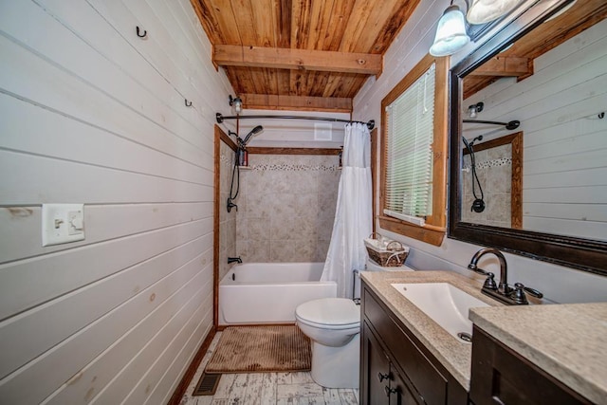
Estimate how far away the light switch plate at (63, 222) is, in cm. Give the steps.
Edges: (41, 225), (84, 225)
True size ≈ 13.1 cm
Size in pixels = 84 − 41 = 43 px
Focal length ≈ 220 px
Distance from the camera = focal length × true size / size in pixels = 220 × 13.1 / 43 = 67.0 cm
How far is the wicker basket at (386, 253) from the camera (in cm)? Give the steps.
Edges: (364, 242), (408, 254)
True size ≈ 33.2 cm
Size in pixels = √((408 − 364)² + (254 − 242)²) = 46 px
Distance from the camera = focal length × true size / size in pixels = 220 × 33.2 / 46 = 158.8 cm
